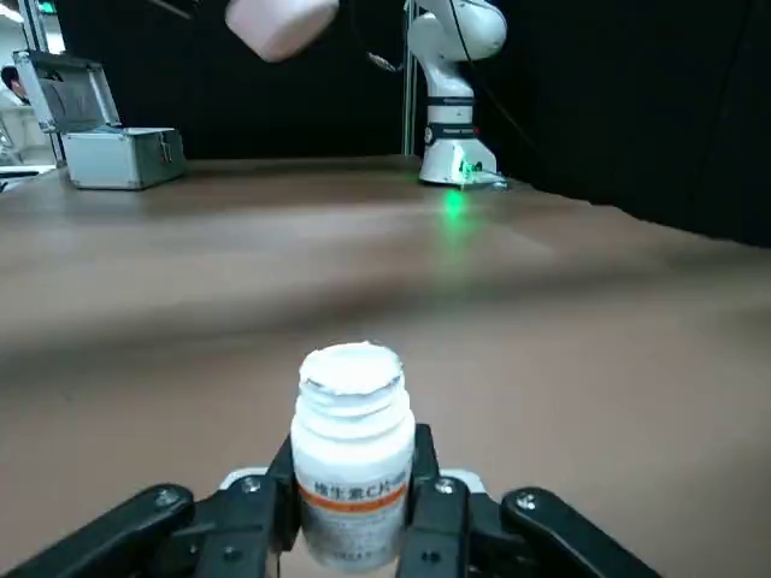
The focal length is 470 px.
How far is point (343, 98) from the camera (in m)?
1.652
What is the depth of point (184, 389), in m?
0.342
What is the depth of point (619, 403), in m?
0.335
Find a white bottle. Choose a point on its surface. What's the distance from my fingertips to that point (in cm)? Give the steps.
Where the fingertips would meet: at (362, 447), depth ≈ 15.6 cm
White bottle: at (354, 420), depth ≈ 11.2 cm
Ahead = object depth - fingertip depth = 11.2 - 15.6 = -4.4 cm
Right of the fingertips ≈ 0.0 cm
Down from the fingertips ≈ -2.1 cm
Total distance = sqrt(ahead^2 + right^2 + down^2) = sqrt((-4.4)^2 + 0.0^2 + (-2.1)^2) = 4.9 cm
